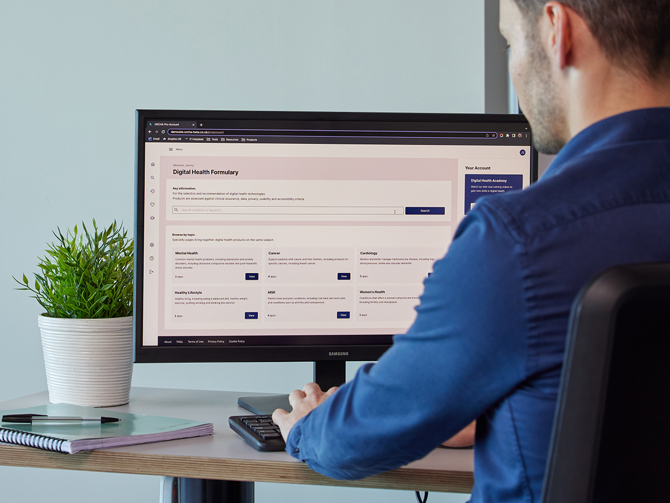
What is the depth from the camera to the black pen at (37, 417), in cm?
232.9
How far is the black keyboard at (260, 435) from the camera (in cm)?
229.9
